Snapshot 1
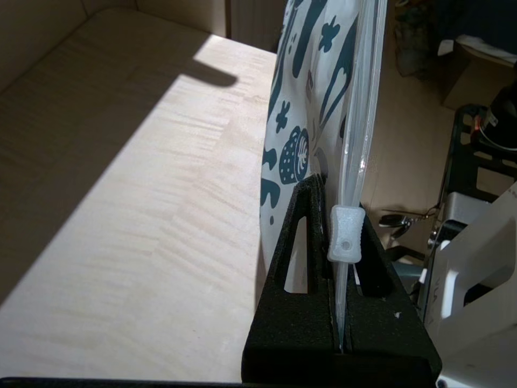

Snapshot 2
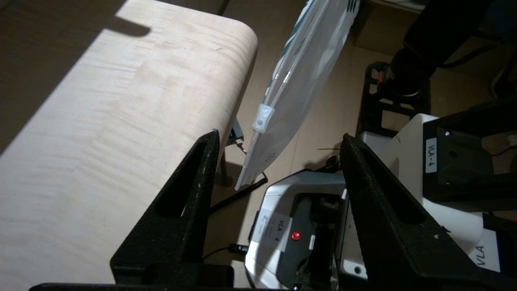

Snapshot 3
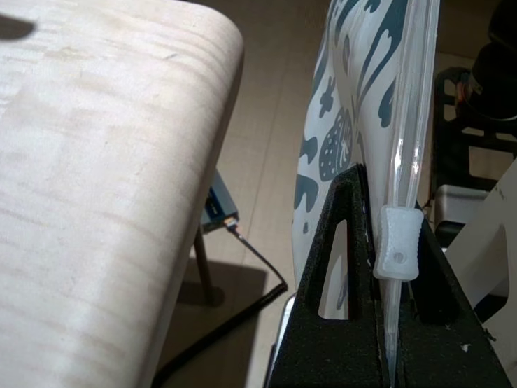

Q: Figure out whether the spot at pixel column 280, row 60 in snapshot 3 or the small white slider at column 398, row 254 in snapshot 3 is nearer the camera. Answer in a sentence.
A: That would be the small white slider at column 398, row 254 in snapshot 3.
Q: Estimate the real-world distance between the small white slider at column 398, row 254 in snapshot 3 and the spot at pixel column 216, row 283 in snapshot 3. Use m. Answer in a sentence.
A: It comes to 0.99 metres.
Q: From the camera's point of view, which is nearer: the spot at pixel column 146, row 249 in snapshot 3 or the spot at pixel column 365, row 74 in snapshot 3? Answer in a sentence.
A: That's the spot at pixel column 365, row 74 in snapshot 3.
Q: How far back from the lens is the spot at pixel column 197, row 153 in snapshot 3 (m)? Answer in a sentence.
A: The spot at pixel column 197, row 153 in snapshot 3 sits about 0.34 metres away.
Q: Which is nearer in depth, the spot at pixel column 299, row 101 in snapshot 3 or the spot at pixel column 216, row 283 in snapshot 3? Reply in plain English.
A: The spot at pixel column 216, row 283 in snapshot 3, by the look of it.
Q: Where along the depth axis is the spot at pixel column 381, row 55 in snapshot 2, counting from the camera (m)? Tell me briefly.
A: Roughly 1.50 metres.
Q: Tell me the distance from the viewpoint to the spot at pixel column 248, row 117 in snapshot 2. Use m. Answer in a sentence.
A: That's 1.23 metres.
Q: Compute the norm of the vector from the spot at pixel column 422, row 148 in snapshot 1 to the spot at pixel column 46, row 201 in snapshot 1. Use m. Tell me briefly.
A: About 1.38 metres, straight-line.
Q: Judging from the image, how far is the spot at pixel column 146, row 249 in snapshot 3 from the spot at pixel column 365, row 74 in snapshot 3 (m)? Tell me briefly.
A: Estimated: 0.20 metres.
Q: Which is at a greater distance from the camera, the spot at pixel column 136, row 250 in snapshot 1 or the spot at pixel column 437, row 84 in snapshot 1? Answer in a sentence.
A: The spot at pixel column 437, row 84 in snapshot 1 is more distant.
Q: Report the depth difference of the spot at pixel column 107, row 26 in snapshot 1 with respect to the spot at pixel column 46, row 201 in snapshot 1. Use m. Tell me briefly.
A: About 0.13 metres further away.
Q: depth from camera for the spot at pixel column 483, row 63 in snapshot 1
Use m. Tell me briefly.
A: Maybe 1.25 metres.
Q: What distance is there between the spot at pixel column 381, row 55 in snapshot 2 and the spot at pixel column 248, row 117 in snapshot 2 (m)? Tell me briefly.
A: Around 0.89 metres, point to point.
